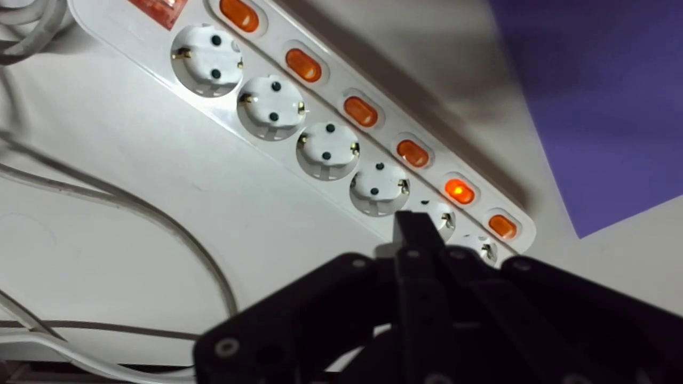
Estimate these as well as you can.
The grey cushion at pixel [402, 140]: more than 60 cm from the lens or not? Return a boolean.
I can't find the grey cushion in this picture.
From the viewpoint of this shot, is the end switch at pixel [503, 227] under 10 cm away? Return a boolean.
False
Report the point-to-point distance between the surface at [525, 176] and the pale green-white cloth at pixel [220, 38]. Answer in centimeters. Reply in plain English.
No pale green-white cloth in view, so I can't say.
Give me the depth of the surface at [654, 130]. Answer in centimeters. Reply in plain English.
The surface at [654, 130] is at a depth of 27.7 cm.
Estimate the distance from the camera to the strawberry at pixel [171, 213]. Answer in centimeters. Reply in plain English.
There isn't a strawberry in this view.
